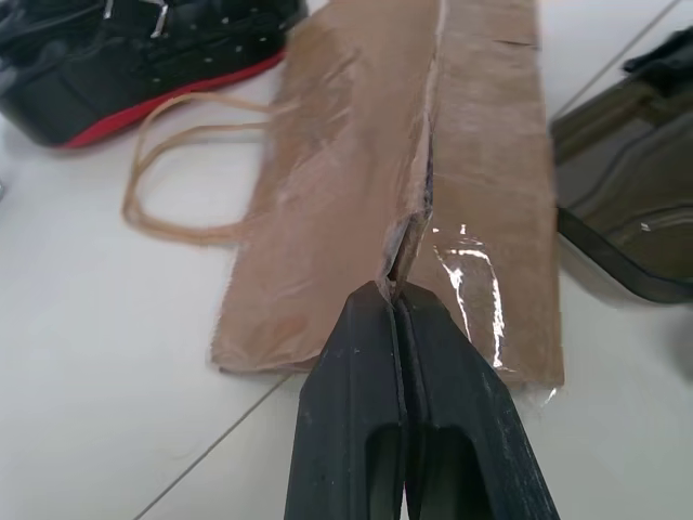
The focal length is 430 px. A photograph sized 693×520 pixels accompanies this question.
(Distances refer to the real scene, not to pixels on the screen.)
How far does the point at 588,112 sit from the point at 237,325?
0.167 metres

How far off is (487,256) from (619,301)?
0.147 feet

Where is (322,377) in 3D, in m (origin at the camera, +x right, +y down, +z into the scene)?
(-0.004, 0.018, 0.066)

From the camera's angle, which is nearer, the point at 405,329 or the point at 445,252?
the point at 405,329

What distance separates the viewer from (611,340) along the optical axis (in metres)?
0.126

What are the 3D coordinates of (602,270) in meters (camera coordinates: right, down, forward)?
(0.084, 0.002, 0.140)

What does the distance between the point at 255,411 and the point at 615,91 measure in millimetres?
192

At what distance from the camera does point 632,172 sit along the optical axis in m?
0.153

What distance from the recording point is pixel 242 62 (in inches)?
10.36

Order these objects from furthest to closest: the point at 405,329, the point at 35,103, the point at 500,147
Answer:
the point at 35,103 > the point at 500,147 > the point at 405,329

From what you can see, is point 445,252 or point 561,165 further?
point 561,165

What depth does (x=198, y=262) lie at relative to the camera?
19.2 centimetres

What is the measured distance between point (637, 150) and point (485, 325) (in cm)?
9.8

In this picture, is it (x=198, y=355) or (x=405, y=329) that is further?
(x=198, y=355)

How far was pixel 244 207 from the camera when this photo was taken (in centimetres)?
20.4

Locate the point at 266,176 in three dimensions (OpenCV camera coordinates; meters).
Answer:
(-0.039, -0.042, 0.206)

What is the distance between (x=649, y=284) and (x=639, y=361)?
2.6 centimetres

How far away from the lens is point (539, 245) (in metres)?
0.135

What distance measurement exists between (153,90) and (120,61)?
0.022m

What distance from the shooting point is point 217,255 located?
0.627 feet

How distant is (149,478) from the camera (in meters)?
0.143

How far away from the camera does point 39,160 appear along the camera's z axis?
0.295 m

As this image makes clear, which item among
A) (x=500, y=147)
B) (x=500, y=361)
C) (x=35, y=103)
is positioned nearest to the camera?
(x=500, y=361)
